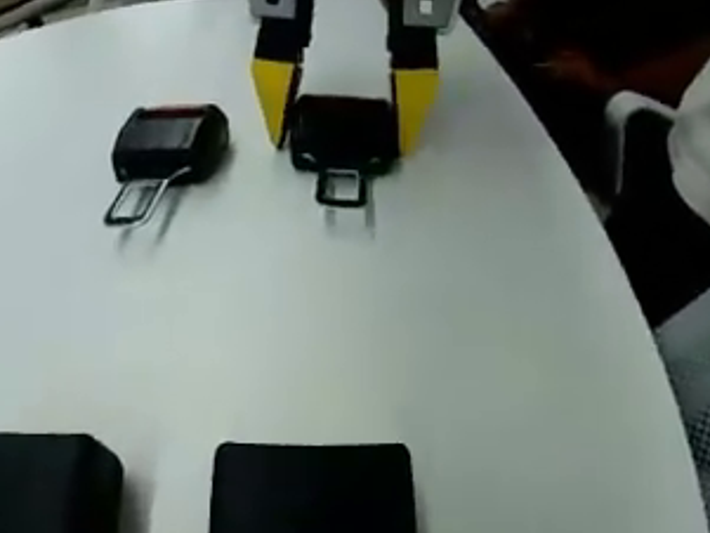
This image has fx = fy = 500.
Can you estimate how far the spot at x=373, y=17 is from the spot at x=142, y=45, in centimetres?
20.9
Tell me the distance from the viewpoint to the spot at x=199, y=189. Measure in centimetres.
22.6
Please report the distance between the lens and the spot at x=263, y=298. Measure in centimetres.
18.4
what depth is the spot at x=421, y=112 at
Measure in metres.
0.240
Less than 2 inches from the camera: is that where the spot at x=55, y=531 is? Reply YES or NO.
NO.
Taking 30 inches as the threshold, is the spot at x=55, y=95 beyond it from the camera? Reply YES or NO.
NO.
